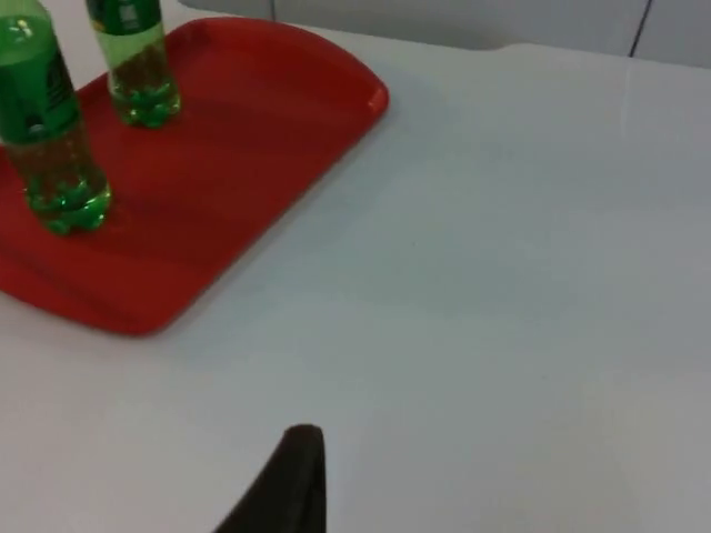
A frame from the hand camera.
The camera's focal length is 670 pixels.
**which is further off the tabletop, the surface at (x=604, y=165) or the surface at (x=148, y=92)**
the surface at (x=148, y=92)

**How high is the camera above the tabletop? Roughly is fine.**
approximately 39 cm

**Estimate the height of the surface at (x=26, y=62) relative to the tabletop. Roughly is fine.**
approximately 15 cm

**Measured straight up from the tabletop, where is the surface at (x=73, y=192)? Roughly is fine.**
approximately 4 cm

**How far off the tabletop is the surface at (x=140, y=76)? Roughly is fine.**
approximately 6 cm

